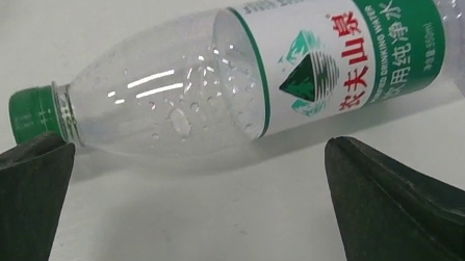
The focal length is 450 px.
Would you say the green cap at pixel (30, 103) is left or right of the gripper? left
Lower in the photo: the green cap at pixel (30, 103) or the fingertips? the fingertips
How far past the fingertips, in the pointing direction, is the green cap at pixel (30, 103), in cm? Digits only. 3.0
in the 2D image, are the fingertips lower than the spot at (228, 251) no
